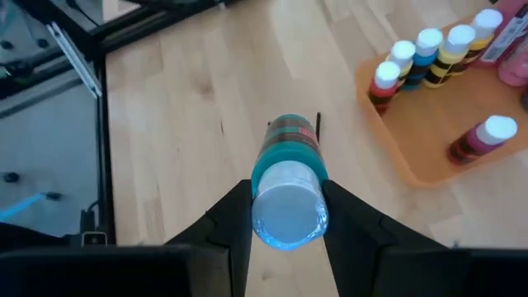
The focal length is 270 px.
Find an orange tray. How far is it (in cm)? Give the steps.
Pixel: (431, 115)
Edge pixels: (376, 134), (500, 81)
Size in pixels = sqrt((500 - 376)**2 + (134 - 81)**2) = 135 px
Actual size ~ 19.8 cm
Depth = focal length * actual size / size in pixels = 270 * 19.8 / 135 = 39.6 cm
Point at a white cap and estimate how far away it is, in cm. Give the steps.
Pixel: (497, 129)
Edge pixels: (490, 116), (502, 141)
Size in pixels = sqrt((502 - 490)**2 + (141 - 116)**2) = 28 px
Actual size ~ 2.8 cm
Depth = focal length * actual size / size in pixels = 270 * 2.8 / 28 = 27.0 cm
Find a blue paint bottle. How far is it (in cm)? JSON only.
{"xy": [430, 38], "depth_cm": 32.3}
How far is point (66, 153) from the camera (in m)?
1.647
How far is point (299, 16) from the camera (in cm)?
50.8
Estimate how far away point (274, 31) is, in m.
0.512
